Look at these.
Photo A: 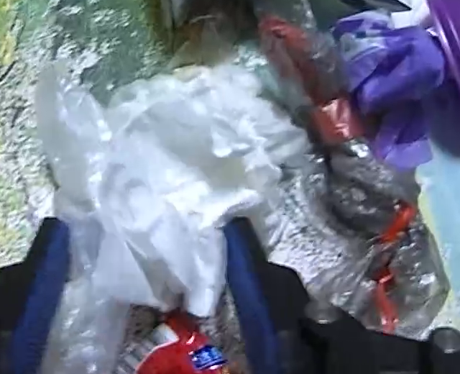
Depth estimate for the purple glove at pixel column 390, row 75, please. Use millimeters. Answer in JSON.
{"value_mm": 161}

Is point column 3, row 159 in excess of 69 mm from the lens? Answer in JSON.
{"value": true}

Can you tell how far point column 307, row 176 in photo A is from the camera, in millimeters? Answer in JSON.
{"value_mm": 174}

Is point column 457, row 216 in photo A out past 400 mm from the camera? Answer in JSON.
{"value": false}

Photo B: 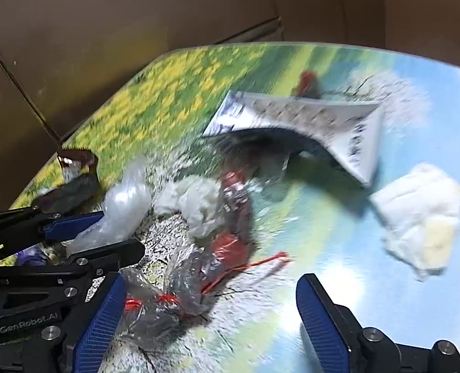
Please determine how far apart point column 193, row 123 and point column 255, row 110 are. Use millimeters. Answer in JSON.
{"value_mm": 97}

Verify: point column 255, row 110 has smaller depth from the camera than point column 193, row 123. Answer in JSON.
{"value": true}

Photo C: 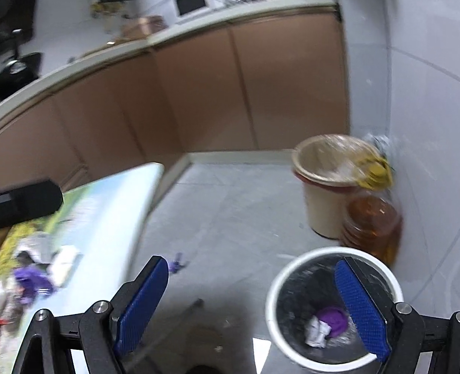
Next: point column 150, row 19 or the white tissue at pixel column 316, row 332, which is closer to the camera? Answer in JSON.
{"value": "white tissue at pixel column 316, row 332"}

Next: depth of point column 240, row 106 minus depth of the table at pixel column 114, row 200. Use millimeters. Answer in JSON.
{"value_mm": 656}

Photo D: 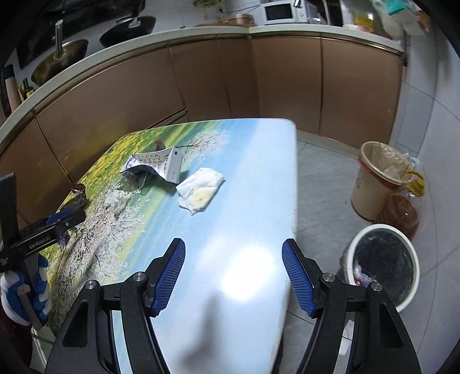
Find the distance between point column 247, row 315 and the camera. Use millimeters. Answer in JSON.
{"value_mm": 137}

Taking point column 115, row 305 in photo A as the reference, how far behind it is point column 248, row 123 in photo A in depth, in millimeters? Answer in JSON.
{"value_mm": 36}

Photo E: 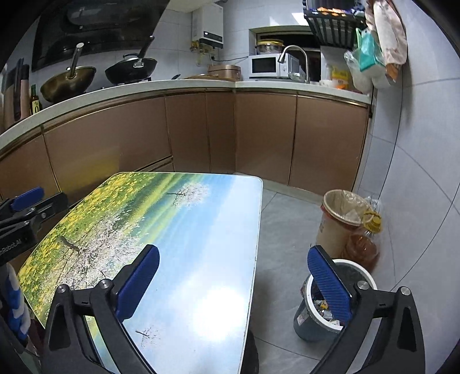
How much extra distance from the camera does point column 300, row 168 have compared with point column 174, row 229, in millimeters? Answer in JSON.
{"value_mm": 776}

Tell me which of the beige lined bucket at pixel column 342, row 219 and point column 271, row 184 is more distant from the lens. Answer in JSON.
{"value": "point column 271, row 184"}

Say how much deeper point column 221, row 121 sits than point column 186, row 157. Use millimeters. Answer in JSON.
{"value_mm": 155}

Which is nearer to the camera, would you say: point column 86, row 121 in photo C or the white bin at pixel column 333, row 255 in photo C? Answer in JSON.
{"value": "white bin at pixel column 333, row 255 in photo C"}

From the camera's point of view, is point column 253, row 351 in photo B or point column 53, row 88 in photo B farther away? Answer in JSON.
{"value": "point column 53, row 88 in photo B"}

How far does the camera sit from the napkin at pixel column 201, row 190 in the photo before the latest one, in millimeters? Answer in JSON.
{"value_mm": 246}

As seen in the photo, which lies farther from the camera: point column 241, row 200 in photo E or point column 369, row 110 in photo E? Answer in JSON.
{"value": "point column 369, row 110 in photo E"}

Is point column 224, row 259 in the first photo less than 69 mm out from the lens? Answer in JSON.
{"value": false}

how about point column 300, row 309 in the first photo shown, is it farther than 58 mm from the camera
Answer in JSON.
{"value": true}

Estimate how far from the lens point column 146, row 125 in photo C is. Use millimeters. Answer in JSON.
{"value_mm": 1067}

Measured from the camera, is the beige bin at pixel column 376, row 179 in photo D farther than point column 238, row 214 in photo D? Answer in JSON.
{"value": true}

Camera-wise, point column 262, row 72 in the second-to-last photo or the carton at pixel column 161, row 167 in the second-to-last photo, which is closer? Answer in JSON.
{"value": "carton at pixel column 161, row 167 in the second-to-last photo"}

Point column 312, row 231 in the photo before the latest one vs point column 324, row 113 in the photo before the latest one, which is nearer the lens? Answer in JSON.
{"value": "point column 312, row 231 in the photo before the latest one"}

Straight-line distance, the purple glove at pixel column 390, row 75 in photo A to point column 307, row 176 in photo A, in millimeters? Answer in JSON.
{"value_mm": 51}

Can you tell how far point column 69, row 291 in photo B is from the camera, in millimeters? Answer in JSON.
{"value_mm": 113}

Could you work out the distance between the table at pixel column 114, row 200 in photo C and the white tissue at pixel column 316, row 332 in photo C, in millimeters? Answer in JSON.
{"value_mm": 513}

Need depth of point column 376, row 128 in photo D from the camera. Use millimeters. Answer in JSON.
{"value_mm": 700}

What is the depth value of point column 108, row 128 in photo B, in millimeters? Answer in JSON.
{"value_mm": 348}

